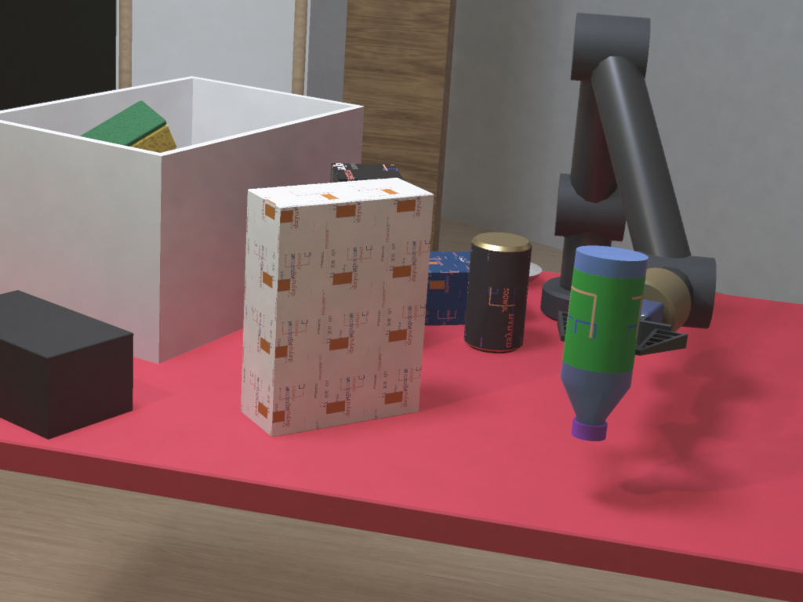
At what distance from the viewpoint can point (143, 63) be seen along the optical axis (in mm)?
3305

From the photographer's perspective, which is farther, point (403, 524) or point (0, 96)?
point (0, 96)

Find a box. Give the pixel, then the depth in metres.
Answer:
(60,367), 1.346 metres

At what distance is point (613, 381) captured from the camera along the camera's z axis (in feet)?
4.116

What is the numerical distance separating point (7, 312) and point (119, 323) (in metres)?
0.155

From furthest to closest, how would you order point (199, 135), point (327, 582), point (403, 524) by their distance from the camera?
1. point (327, 582)
2. point (199, 135)
3. point (403, 524)

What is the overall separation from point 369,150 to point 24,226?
168.5 cm

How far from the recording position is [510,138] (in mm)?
4563

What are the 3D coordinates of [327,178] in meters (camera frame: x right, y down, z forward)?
(-0.087, -0.144, 1.764)

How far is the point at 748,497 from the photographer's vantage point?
52.46 inches

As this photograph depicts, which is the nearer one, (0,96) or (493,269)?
(493,269)

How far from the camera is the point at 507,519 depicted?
126.1cm

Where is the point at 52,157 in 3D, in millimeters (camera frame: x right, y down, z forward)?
(-363, -150, 1562)

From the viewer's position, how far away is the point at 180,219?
153.6 cm

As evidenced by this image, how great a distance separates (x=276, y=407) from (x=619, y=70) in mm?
533

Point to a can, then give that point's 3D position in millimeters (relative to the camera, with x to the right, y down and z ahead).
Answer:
(497, 292), at (104, -9, 1623)

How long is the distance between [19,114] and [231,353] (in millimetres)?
361

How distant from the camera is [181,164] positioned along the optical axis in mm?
1518

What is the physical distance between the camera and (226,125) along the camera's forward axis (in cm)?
190.3
